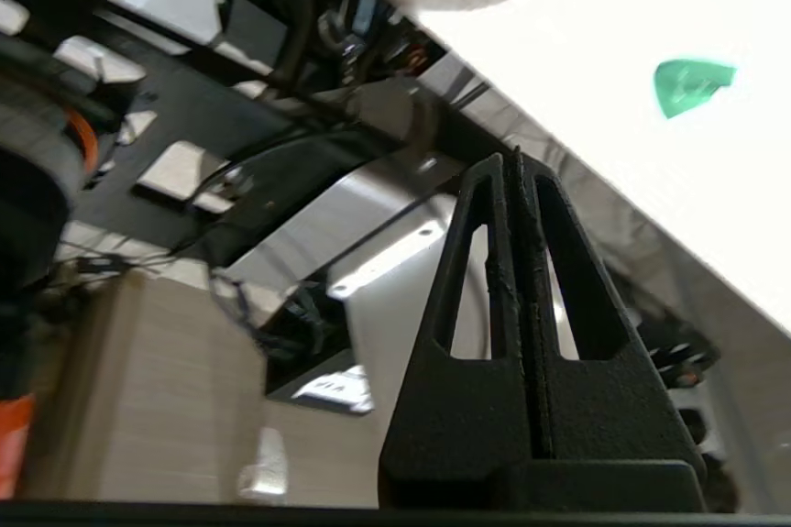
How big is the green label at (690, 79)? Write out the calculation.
Actual span: about 2.8 cm
Endpoints: (655, 95), (725, 64)
Apparent span = sqrt((725 - 655)^2 + (95 - 64)^2) = 77 px
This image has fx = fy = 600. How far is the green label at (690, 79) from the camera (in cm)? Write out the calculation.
Distance from the camera = focal length * actual span / apparent span = 600 * 2.8 / 77 = 21.8 cm
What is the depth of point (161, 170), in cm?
34.4
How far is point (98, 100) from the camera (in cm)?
28.6
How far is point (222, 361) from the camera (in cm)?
193.0
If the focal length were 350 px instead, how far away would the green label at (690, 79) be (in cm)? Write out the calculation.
Distance from the camera = focal length * actual span / apparent span = 350 * 2.8 / 77 = 12.7 cm
